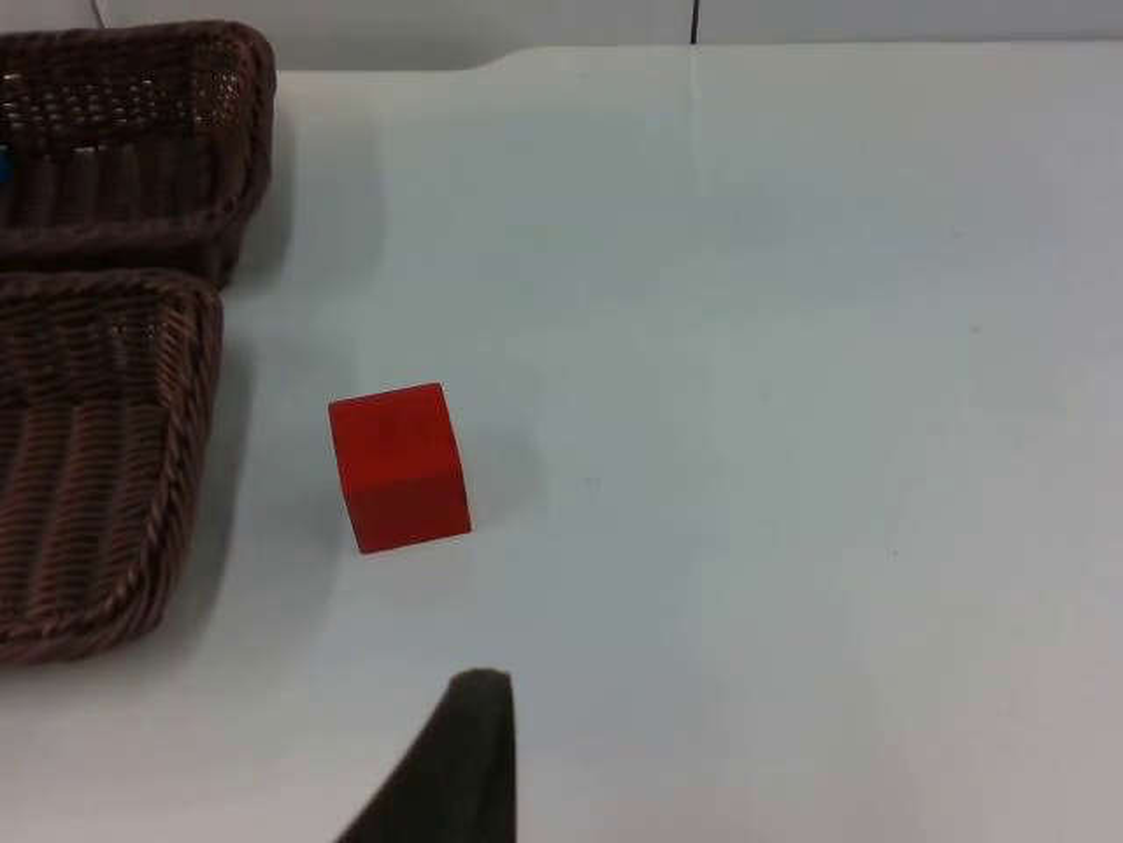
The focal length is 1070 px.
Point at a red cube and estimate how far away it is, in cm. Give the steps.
Location: (400, 466)
Endpoints: (385, 393), (415, 543)
Size in the image = sqrt((415 - 385)^2 + (543 - 393)^2) = 153 px
Physical size: about 6.6 cm
Distance from the camera = focal length * physical size / size in the image = 1070 * 6.6 / 153 = 46.2 cm
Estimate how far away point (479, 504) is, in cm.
47.9
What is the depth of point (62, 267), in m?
0.505
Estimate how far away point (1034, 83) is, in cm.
68.9
